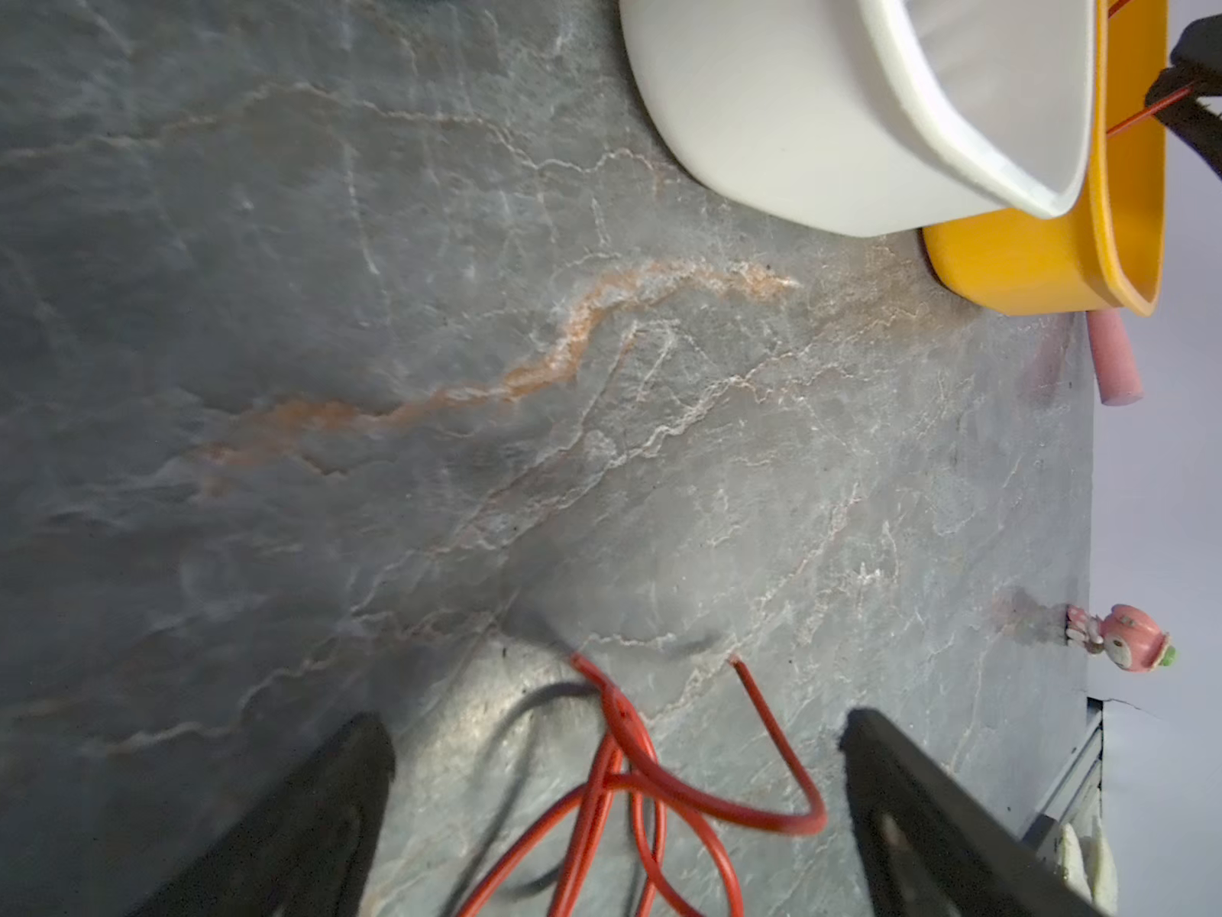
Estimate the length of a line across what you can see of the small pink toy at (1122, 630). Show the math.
Physical span ≈ 4.2 cm
Edges: (1109, 658), (1134, 607)
Apparent span = √((1134 - 1109)² + (658 - 607)²) = 57 px
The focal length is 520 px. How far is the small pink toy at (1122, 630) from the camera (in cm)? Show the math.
Depth = focal length · physical span / apparent span = 520 · 4.2 / 57 = 38.3 cm
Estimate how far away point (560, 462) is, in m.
0.123
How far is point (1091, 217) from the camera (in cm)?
18.8
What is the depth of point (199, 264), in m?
0.082
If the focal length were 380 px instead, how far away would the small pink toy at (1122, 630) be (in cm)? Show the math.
Depth = focal length · physical span / apparent span = 380 · 4.2 / 57 = 28.0 cm
